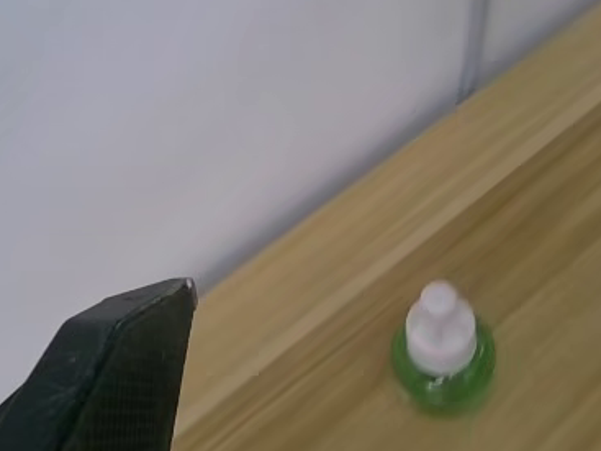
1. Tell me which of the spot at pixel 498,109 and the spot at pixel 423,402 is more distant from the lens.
spot at pixel 498,109
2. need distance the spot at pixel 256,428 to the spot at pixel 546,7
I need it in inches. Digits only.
11.0
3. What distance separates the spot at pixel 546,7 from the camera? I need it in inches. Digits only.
14.3
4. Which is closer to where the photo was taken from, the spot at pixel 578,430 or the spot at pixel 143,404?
spot at pixel 143,404
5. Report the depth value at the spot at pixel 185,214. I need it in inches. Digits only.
11.7
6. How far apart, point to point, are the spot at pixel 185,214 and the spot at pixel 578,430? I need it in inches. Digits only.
7.9
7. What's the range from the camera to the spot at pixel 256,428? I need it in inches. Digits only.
12.0
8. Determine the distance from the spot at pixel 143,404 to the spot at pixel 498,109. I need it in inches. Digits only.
13.2
